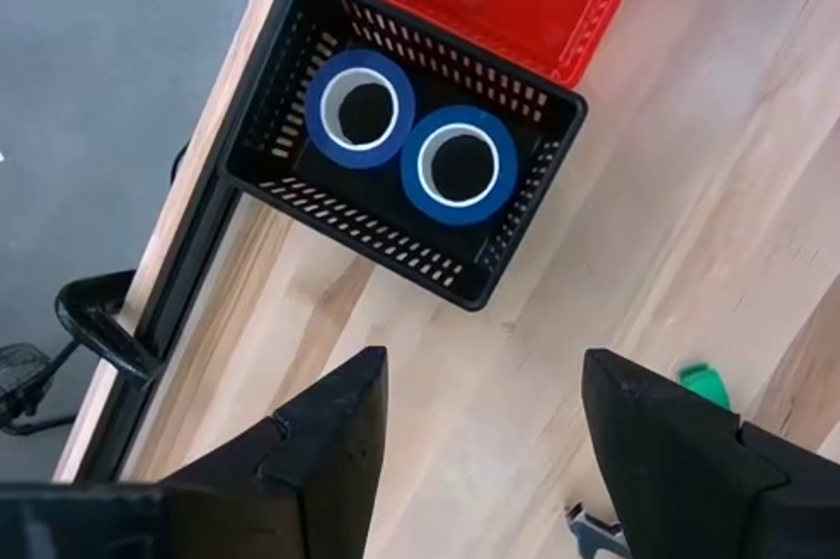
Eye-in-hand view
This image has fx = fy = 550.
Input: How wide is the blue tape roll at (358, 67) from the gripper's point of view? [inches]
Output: 2.3 in.
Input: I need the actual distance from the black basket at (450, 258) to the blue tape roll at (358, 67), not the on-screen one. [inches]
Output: 4.5 in.
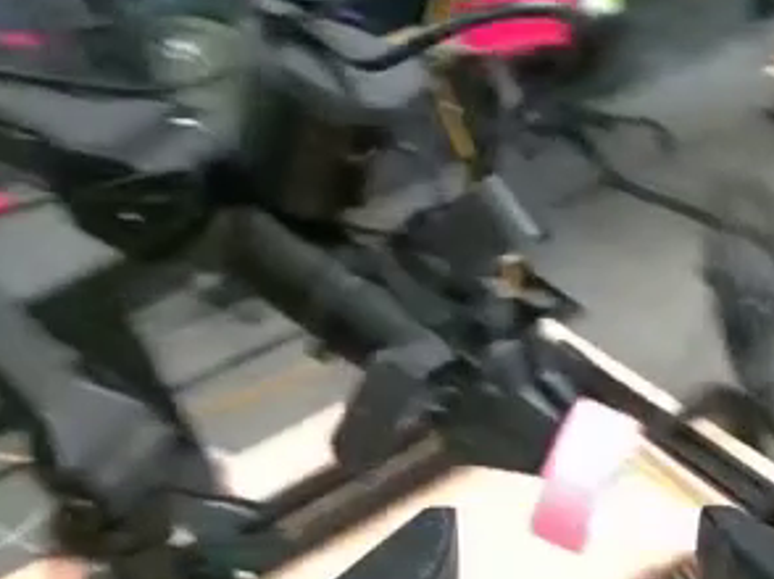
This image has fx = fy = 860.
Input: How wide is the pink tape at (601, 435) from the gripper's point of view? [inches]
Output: 1.2 in.
